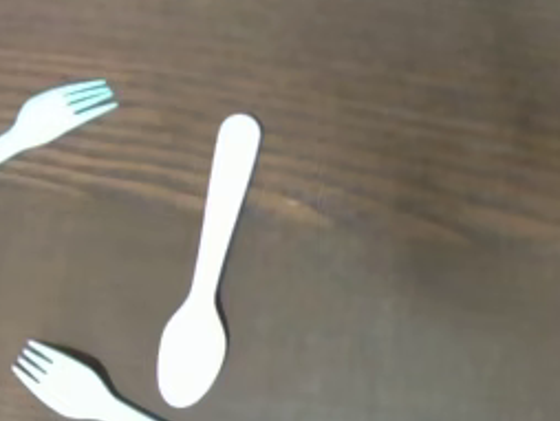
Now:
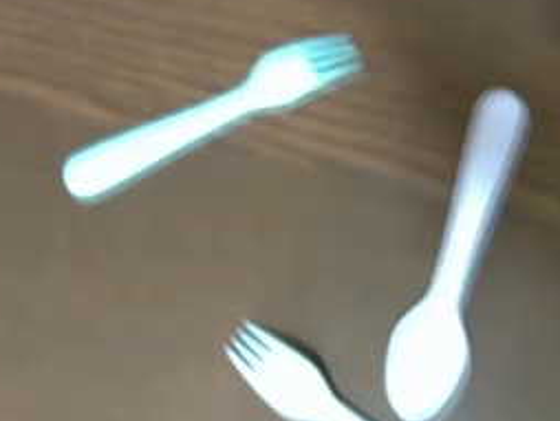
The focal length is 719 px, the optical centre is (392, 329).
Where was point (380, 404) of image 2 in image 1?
[153, 396]
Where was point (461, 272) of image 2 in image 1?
[217, 272]
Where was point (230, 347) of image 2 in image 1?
[16, 365]
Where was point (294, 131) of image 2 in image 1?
[61, 165]
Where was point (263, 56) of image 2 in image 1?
[27, 103]
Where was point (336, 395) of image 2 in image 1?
[114, 394]
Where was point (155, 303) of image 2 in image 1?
out of view
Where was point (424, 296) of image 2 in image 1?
[187, 297]
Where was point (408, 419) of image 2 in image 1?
[178, 406]
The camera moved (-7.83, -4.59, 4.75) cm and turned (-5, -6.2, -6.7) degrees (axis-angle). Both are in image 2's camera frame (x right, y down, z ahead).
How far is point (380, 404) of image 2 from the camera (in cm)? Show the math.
Match in image 1: (153, 396)
Lens distortion: small
Without the rotation = (153, 396) rotated by (5, 6.2, 6.7) degrees = (235, 309)
Parallax in x = 235 - 380 = -145 px
Pixels from centre = 235 - 392 = -157 px
Depth = (focal length × move right - pixels from centre × move ahead) / parallax = (719 × (-7.83) - (-157) × 4.75) / (-145) = (-5629.77 - (-745.75)) / (-145) = -4884.02 / (-145) = 33.7 cm
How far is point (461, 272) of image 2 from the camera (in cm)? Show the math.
Match in image 1: (217, 272)
Lens distortion: small
Without the rotation = (217, 272) rotated by (5, 6.2, 6.7) degrees = (307, 195)
Parallax in x = 307 - 461 = -154 px
Pixels from centre = 307 - 392 = -85 px
Depth = (focal length × move right - pixels from centre × move ahead) / parallax = (719 × (-7.83) - (-85) × 4.75) / (-154) = (-5629.77 - (-403.75)) / (-154) = -5226.02 / (-154) = 33.9 cm
